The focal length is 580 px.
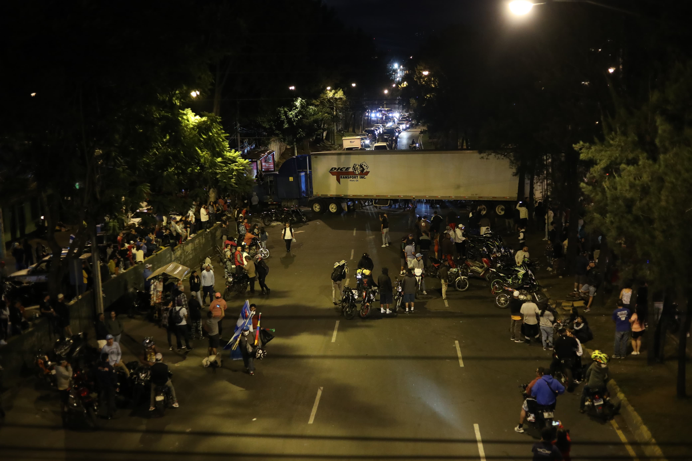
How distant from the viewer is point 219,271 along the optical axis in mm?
22734

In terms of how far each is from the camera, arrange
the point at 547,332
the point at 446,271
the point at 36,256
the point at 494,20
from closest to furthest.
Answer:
1. the point at 547,332
2. the point at 446,271
3. the point at 36,256
4. the point at 494,20

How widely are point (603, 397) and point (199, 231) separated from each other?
18.9 metres

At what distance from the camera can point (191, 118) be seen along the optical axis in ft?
62.7

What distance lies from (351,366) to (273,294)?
6730 millimetres

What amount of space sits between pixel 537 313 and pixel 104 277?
12479 mm

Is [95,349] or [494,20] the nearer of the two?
[95,349]

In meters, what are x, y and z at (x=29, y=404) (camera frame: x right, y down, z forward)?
(-6.40, 3.53, 11.75)

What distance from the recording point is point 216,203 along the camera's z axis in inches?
1235

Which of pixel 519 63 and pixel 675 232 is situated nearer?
pixel 675 232

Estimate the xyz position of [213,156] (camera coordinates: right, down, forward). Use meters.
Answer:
(-4.47, -2.51, 19.58)

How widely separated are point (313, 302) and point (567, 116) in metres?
9.86

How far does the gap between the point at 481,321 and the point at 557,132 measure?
6722 millimetres

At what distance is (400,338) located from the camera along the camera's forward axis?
597 inches

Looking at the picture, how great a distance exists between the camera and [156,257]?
2012 centimetres

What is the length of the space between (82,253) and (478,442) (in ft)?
49.5

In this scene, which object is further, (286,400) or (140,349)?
(140,349)

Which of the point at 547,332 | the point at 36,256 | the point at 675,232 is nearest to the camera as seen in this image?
the point at 675,232

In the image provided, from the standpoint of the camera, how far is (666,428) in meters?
10.0

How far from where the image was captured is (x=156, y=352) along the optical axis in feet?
42.4

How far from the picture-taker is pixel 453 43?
4559 centimetres

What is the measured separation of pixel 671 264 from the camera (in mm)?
9961

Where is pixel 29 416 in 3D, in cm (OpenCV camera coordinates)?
(-618, 362, 1134)
